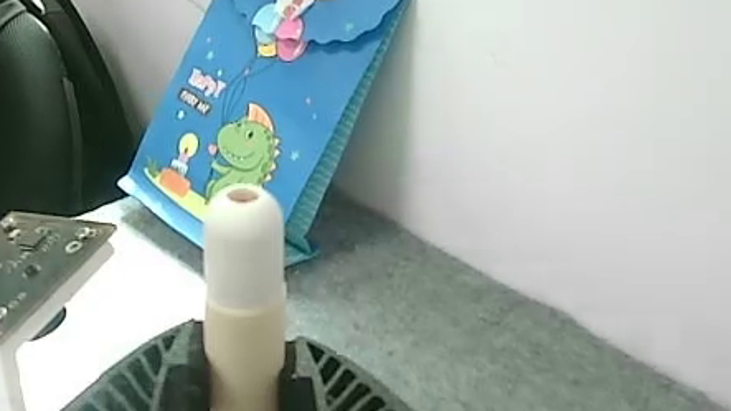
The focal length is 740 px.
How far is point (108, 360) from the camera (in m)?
0.557
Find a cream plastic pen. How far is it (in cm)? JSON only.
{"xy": [245, 222], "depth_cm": 11.2}
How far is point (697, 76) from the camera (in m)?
0.443
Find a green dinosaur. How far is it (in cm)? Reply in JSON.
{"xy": [248, 147], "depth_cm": 67.7}
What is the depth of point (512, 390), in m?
0.517
